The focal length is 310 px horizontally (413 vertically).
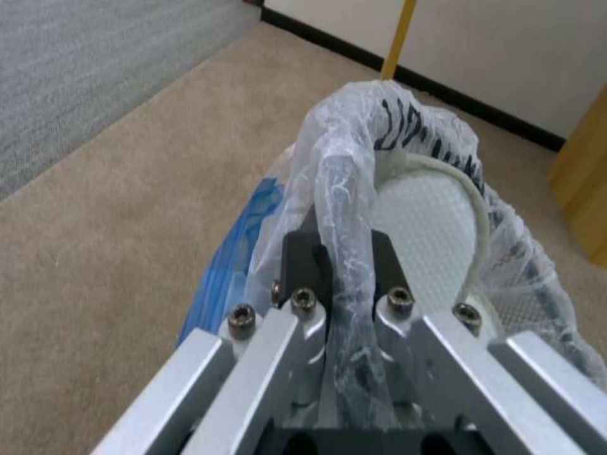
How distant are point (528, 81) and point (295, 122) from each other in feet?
3.231

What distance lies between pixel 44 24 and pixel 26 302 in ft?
2.566

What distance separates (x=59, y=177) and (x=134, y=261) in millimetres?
215

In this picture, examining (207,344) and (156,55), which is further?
(156,55)

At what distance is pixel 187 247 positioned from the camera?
518 mm

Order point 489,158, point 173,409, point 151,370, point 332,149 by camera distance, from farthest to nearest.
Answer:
1. point 489,158
2. point 151,370
3. point 332,149
4. point 173,409

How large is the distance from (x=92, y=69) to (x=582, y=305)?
4.163 feet

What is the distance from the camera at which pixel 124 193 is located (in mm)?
558

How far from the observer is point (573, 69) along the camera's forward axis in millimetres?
1132

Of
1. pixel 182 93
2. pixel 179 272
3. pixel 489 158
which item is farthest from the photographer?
pixel 489 158

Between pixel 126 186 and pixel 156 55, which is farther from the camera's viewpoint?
pixel 156 55

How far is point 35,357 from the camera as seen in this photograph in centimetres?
36.9

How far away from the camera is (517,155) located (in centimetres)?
112.4

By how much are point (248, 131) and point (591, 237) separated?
96.4 centimetres

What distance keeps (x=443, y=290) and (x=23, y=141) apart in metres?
0.757

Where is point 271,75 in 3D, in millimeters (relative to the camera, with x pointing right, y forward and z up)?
(-99, 1021, 381)

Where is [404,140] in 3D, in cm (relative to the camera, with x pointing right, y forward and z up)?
(5.2, 15.2, 3.2)

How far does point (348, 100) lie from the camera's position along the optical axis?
130 millimetres

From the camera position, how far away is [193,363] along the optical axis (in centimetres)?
7.2

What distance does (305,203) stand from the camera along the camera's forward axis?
0.391 ft

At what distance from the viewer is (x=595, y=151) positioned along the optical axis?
907 mm

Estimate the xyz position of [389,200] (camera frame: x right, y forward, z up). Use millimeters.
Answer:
(44, 151, 10)

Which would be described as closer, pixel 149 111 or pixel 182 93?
pixel 149 111
